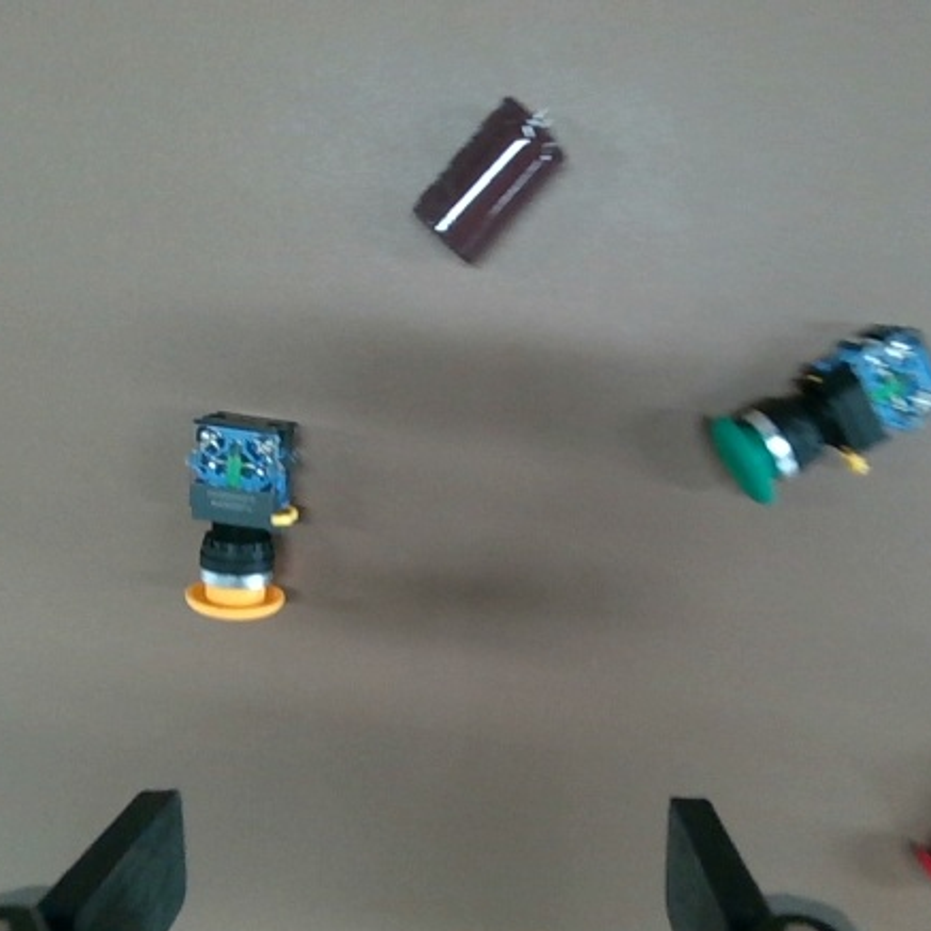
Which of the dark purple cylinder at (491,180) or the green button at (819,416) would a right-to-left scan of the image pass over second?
the dark purple cylinder
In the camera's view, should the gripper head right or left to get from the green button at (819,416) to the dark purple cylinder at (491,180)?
left
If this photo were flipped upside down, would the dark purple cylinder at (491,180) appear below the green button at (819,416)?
yes
